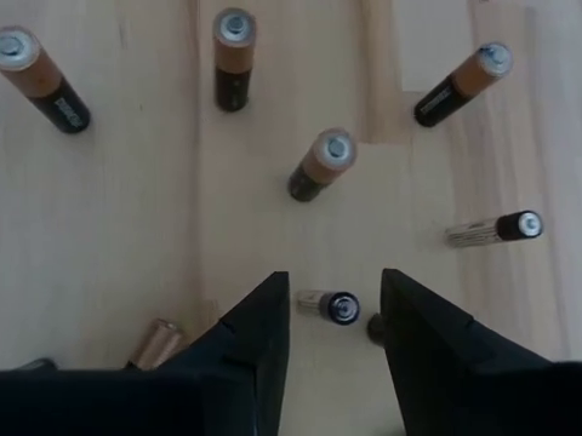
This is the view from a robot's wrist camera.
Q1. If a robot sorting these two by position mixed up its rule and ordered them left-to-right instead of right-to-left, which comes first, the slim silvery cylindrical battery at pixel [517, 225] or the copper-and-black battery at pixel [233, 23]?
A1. The copper-and-black battery

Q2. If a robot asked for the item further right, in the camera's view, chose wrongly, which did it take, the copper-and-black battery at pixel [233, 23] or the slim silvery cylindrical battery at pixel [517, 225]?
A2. The copper-and-black battery

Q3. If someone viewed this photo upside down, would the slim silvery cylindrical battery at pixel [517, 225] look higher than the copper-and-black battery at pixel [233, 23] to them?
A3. Yes

